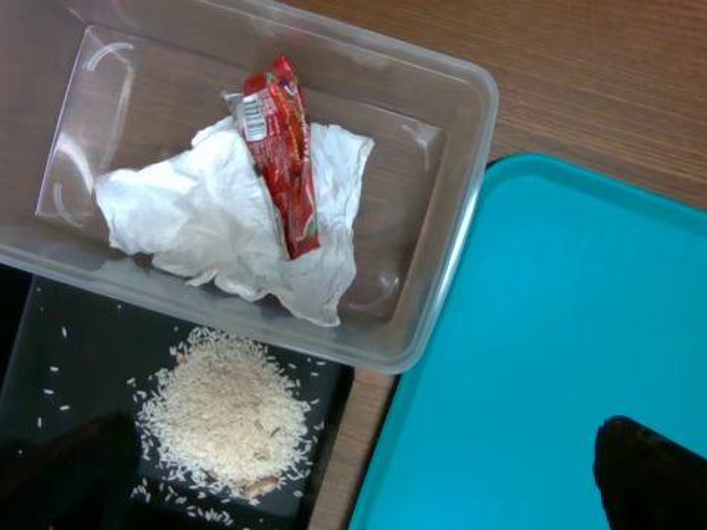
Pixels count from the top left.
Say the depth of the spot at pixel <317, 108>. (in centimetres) 36.6 cm
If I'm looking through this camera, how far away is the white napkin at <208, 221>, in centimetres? 35.4 cm
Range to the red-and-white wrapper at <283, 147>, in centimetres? 34.8 cm
